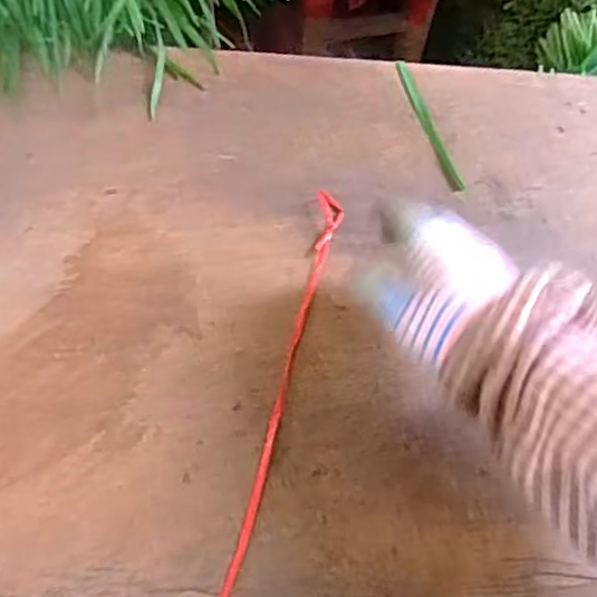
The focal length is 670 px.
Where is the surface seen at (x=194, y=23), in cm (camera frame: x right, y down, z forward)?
(-9.9, -25.7, 65.2)

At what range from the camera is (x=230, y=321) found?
480 mm

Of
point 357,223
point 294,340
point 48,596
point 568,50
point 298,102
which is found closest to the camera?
point 48,596

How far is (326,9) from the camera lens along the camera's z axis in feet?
3.390

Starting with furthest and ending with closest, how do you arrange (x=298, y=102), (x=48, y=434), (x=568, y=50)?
1. (x=568, y=50)
2. (x=298, y=102)
3. (x=48, y=434)

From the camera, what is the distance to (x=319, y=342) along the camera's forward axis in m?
0.478

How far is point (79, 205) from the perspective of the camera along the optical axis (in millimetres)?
517

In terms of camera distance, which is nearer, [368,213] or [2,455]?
[2,455]

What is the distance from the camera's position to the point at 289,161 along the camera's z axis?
0.564 metres

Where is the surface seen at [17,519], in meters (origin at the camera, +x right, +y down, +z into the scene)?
(-0.172, 0.135, 0.389)

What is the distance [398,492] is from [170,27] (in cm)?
46.1

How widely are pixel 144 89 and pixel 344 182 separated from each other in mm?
194

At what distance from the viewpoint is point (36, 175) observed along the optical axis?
0.528 metres

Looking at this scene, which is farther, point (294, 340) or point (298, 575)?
point (294, 340)

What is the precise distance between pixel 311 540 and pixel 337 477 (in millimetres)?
44

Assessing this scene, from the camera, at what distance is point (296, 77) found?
0.623 m

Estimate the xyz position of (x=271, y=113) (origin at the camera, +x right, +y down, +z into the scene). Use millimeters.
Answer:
(-24, -159, 596)

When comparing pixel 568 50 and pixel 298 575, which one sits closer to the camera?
pixel 298 575

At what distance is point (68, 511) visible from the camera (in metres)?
0.395

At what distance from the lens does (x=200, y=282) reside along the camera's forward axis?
0.494 meters

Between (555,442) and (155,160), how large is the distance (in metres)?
0.376

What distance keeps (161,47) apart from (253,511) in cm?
42.1

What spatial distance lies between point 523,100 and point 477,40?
2.021 feet
